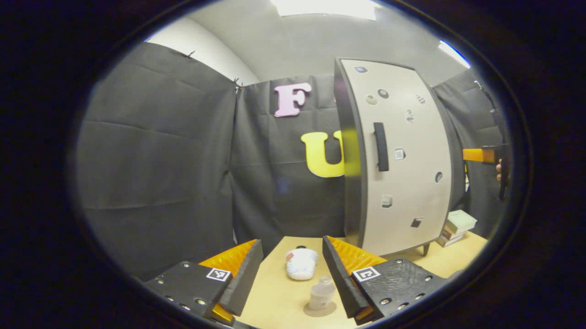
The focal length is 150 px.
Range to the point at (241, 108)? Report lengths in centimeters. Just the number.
104.2
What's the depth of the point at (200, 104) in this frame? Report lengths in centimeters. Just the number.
74.5
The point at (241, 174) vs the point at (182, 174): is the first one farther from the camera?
yes
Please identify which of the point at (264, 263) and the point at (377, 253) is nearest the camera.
point at (377, 253)
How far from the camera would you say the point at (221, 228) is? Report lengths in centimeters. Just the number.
75.3
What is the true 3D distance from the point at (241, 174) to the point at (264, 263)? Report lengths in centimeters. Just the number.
61.7
